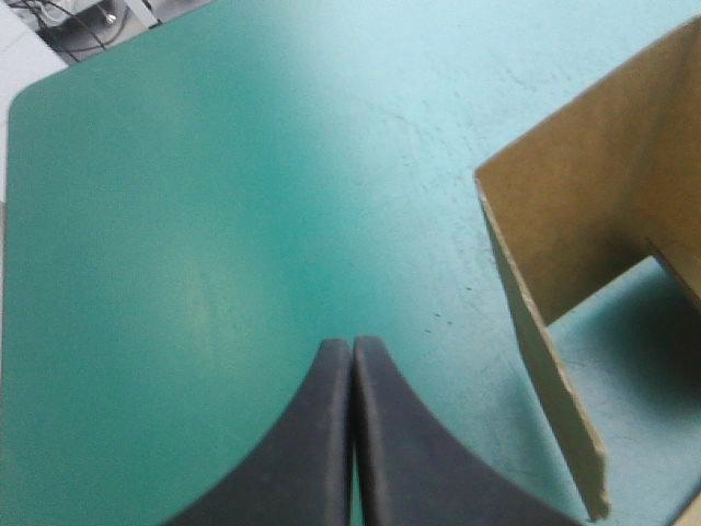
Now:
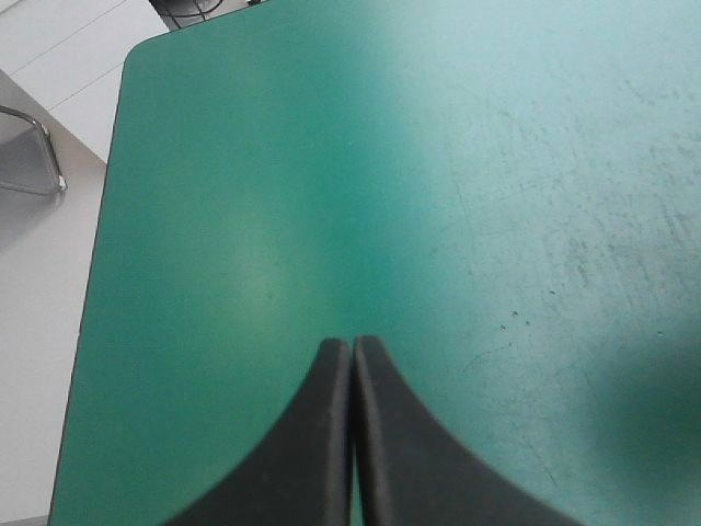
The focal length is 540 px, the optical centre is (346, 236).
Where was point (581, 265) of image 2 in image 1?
[490, 257]
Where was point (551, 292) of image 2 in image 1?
[467, 288]
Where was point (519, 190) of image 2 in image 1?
[424, 191]
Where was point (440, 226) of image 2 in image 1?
[354, 238]
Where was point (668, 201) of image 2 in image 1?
hidden
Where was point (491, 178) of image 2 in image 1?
[395, 183]
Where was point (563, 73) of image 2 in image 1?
[449, 70]
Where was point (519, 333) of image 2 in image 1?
[443, 334]
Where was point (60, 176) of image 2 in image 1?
out of view
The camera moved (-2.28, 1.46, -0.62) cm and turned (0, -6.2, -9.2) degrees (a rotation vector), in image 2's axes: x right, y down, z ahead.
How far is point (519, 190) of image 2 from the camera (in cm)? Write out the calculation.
In image 1: (424, 191)
Lens distortion: small
Corrected for the turn = (424, 191) rotated by (0, 6.2, 9.2) degrees = (491, 208)
Shift in x = 491 − 519 = -28 px
Pixels from centre = 491 − 346 = 145 px
Depth = (focal length × move right − pixels from centre × move ahead) / shift = (540 × (-2.28) − 145 × (-0.62)) / (-28) = (-1231.2 − (-89.9)) / (-28) = -1141.3 / (-28) = 40.8 cm
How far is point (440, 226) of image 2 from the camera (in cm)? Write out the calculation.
In image 1: (354, 238)
Lens distortion: small
Corrected for the turn = (354, 238) rotated by (0, 6.2, 9.2) degrees = (412, 244)
Shift in x = 412 − 440 = -28 px
Pixels from centre = 412 − 346 = 66 px
Depth = (focal length × move right − pixels from centre × move ahead) / shift = (540 × (-2.28) − 66 × (-0.62)) / (-28) = (-1231.2 − (-40.92)) / (-28) = -1190.28 / (-28) = 42.5 cm
